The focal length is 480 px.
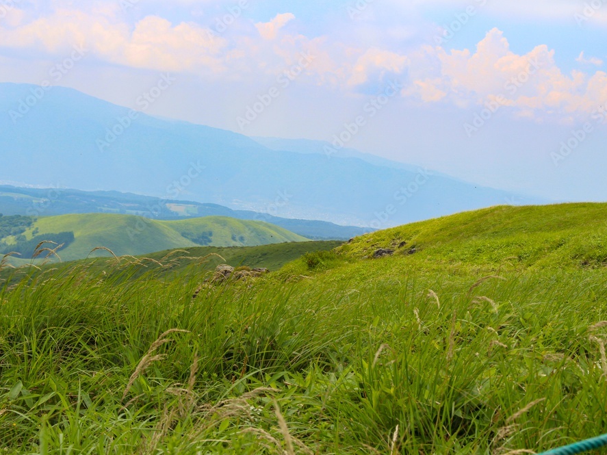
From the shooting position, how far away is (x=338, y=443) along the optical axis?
3.25 m

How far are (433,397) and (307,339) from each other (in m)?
2.01

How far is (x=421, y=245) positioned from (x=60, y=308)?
33.8 m

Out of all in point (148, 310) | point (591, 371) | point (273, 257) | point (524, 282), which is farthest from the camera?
point (273, 257)

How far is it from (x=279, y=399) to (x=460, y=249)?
27858 mm

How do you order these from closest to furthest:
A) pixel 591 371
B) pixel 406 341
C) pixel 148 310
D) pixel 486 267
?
pixel 591 371 < pixel 406 341 < pixel 148 310 < pixel 486 267

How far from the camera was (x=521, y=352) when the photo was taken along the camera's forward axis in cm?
441

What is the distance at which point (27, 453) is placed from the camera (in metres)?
3.23

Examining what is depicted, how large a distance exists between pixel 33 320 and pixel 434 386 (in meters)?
4.02

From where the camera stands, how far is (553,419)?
3.12 meters

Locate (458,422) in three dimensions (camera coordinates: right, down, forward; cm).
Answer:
(113, 142, 347)

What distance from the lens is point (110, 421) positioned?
142 inches

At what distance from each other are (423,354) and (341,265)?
3106cm

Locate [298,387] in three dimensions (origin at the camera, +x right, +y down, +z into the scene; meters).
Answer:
(-0.04, 1.43, 4.30)

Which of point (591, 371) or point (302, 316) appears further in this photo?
point (302, 316)

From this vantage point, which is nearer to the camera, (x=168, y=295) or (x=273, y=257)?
(x=168, y=295)

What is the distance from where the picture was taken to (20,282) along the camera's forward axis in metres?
5.70

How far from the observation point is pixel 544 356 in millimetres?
3650

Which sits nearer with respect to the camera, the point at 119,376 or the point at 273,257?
the point at 119,376

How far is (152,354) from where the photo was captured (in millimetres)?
4702

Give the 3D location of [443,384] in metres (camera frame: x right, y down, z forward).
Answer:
(0.99, 1.10, 3.36)

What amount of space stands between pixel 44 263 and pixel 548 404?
18.9ft

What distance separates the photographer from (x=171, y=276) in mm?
6960
